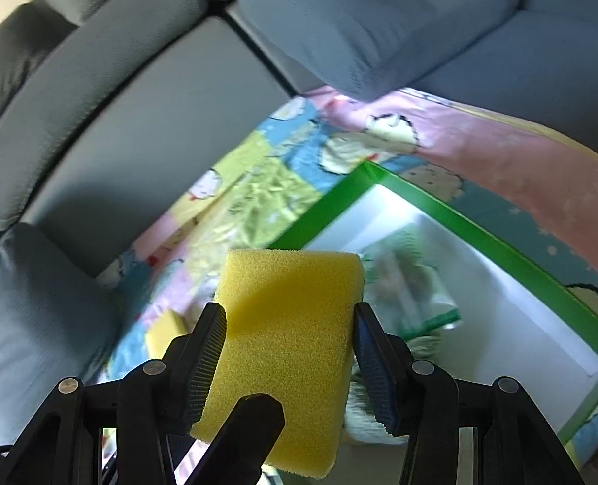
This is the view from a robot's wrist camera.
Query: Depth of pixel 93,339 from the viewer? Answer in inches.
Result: 17.1 in.
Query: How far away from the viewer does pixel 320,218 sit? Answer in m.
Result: 0.278 m.
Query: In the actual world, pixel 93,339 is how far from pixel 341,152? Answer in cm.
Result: 52.7 cm.
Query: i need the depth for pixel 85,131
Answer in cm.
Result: 47.3 cm.
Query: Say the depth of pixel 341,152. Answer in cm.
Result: 42.1 cm.
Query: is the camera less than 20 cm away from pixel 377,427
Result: Yes.
